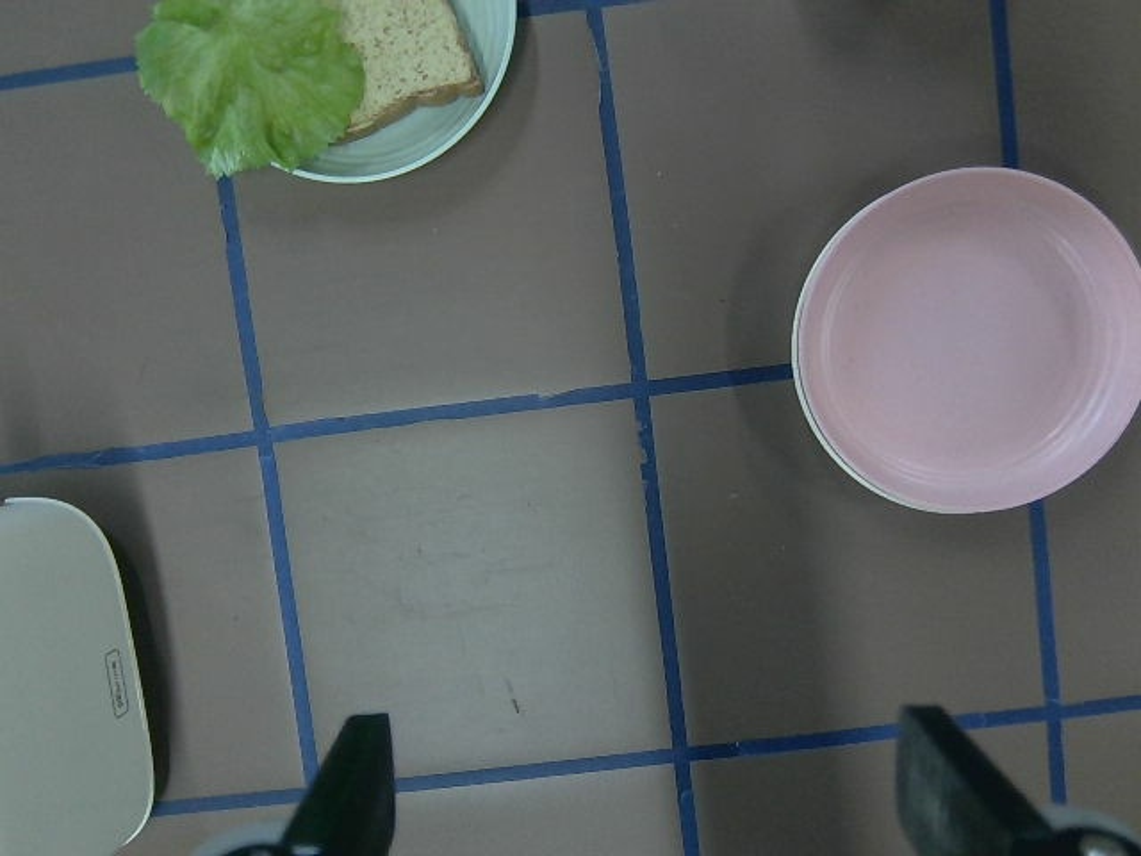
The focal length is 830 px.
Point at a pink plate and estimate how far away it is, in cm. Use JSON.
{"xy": [968, 325], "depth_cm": 51.2}
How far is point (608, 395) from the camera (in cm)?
52.4
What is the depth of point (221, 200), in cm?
52.0
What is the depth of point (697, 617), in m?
0.53
